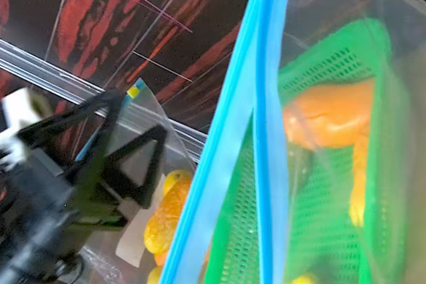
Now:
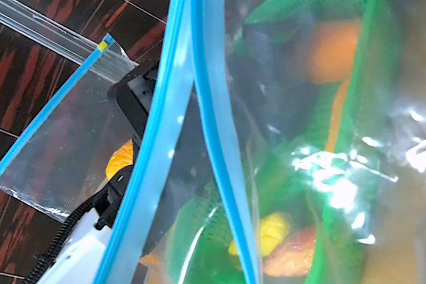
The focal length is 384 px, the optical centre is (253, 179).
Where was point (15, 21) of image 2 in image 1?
[44, 80]
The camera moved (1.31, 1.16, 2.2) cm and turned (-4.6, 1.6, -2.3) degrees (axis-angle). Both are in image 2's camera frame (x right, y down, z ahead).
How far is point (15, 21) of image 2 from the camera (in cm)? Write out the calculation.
Match in image 1: (44, 80)
Lens distortion: small, but non-square pixels can throw off triangulation
Depth by eye ≈ 71.1 cm
